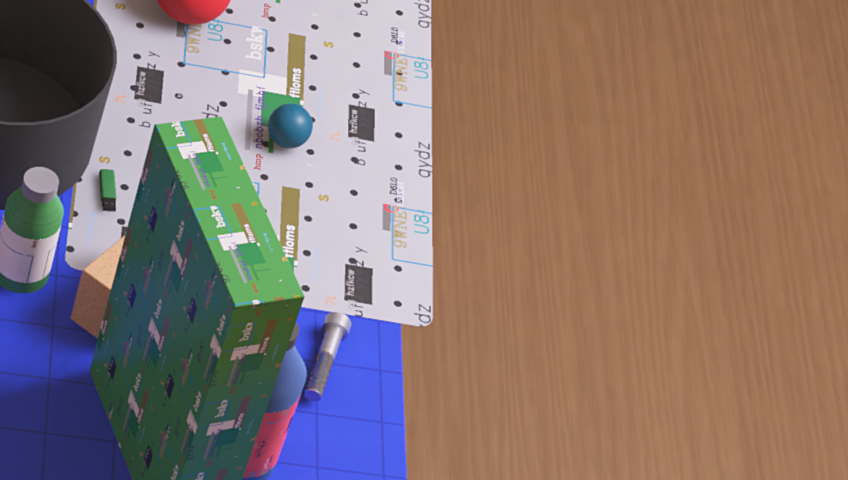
**Question:** Distance from camera to the ball at [290, 125] minus distance to the box at [194, 311]: what is it?
**Answer:** Around 46 centimeters

**Question:** I want to know how far the point at [472, 459] is from the camera.
**Answer:** Around 359 centimeters

**Question:** From the ball at [290, 125], how far is the bolt at [327, 353]?
**Answer:** Around 26 centimeters

**Question:** What depth does the camera see the bolt at [327, 353] at?
**Answer:** Around 248 centimeters

**Question:** Need the camera-distance difference: the point at [86, 243] minus the point at [201, 260].
**Answer:** Around 37 centimeters

**Question:** If I'm looking through this camera, how far away is the plug at [107, 189]?
**Answer:** Around 256 centimeters

**Question:** Does the point at [517, 70] lie beyond 900 centimeters of the camera? Write 1 for yes and 0 for no.
**Answer:** 0

**Question:** Are the camera and the point at [143, 380] separated by more than 400 centimeters? Write 1 for yes and 0 for no.
**Answer:** 0

